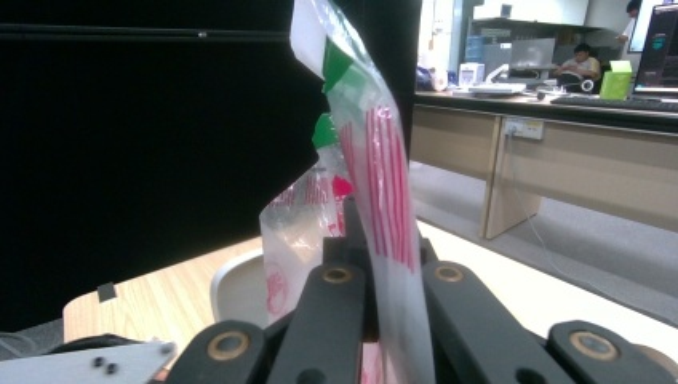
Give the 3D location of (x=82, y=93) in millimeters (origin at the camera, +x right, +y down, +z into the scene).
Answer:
(-659, -253, 888)

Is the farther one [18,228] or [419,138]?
[419,138]

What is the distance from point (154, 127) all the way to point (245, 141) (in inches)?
10.35

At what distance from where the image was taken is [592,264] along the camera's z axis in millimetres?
1604

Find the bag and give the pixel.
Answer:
(376, 160)

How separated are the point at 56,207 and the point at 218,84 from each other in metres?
0.55

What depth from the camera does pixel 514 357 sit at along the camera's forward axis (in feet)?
0.17

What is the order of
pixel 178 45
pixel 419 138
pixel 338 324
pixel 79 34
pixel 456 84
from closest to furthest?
1. pixel 338 324
2. pixel 79 34
3. pixel 178 45
4. pixel 419 138
5. pixel 456 84

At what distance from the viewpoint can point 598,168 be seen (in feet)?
4.55

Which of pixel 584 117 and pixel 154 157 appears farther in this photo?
pixel 584 117

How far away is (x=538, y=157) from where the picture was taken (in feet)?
5.09

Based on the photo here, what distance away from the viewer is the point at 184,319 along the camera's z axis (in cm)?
45.4

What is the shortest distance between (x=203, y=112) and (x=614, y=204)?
5.159 feet

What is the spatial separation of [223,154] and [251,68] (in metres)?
0.28

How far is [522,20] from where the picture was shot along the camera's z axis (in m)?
3.49

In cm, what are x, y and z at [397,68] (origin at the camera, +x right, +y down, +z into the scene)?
(21.5, -45.2, 126.8)

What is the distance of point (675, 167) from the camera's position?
1.20 metres

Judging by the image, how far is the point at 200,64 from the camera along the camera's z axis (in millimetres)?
1001
